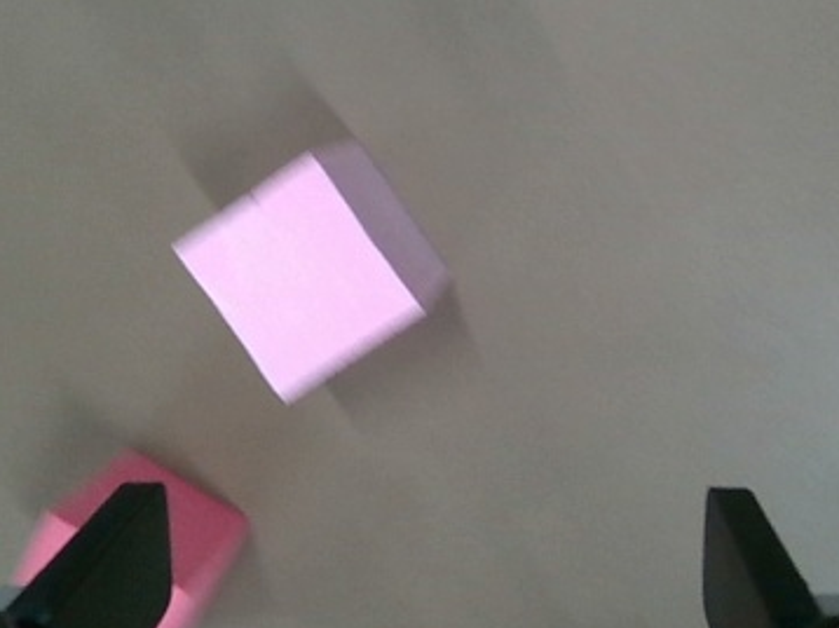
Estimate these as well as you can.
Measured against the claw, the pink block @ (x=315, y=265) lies left.
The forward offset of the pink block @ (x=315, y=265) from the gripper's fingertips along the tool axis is 14.1 cm.
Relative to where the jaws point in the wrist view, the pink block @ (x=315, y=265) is 2.6 cm up.
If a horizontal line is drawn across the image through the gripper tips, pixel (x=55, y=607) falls below it.
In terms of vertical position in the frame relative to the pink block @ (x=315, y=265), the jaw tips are further down.
